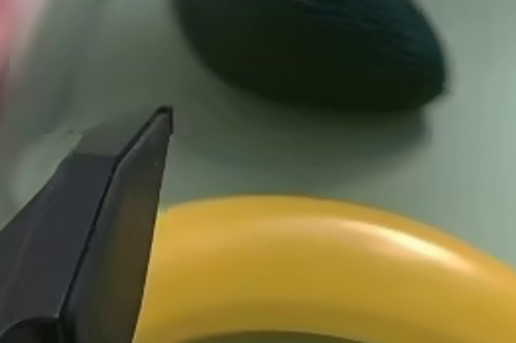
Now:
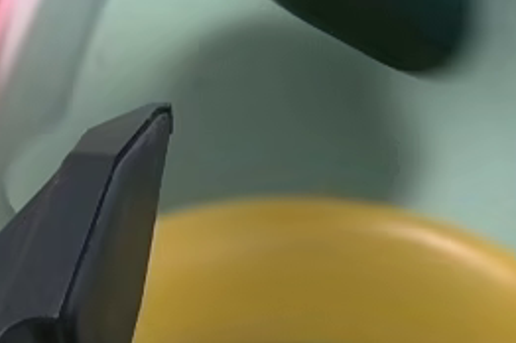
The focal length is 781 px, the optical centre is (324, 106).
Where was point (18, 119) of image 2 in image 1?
[24, 122]
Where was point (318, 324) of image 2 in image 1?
[293, 311]
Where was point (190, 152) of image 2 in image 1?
[183, 152]
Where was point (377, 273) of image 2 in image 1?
[347, 263]
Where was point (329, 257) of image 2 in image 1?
[303, 249]
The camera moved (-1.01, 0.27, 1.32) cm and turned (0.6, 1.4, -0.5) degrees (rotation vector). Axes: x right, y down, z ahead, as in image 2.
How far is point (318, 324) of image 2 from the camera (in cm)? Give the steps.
Match in image 1: (293, 311)
Lens distortion: small
Without the rotation = (293, 311) rotated by (-0.6, -1.4, 0.5) degrees = (272, 320)
Parallax in x = 272 - 318 = -46 px
Pixels from centre = 272 - 324 = -52 px
Depth = (focal length · move right - pixels from centre · move ahead) / parallax = (781 · (-1.01) - (-52) · 1.32) / (-46) = (-788.81 - (-68.64)) / (-46) = -720.17 / (-46) = 15.7 cm
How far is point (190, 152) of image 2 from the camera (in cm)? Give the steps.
Match in image 1: (183, 152)
Lens distortion: small
Without the rotation = (183, 152) rotated by (-0.6, -1.4, 0.5) degrees = (163, 159)
Parallax in x = 163 - 190 = -27 px
Pixels from centre = 163 - 324 = -161 px
Depth = (focal length · move right - pixels from centre · move ahead) / parallax = (781 · (-1.01) - (-161) · 1.32) / (-27) = (-788.81 - (-212.52)) / (-27) = -576.29 / (-27) = 21.3 cm
